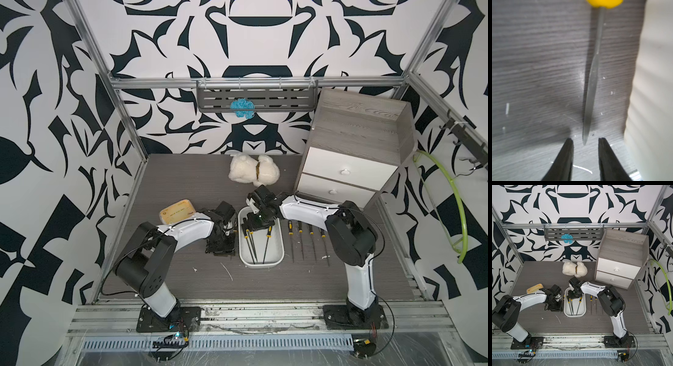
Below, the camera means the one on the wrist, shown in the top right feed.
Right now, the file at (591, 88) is 5.3 cm from the gripper tips.
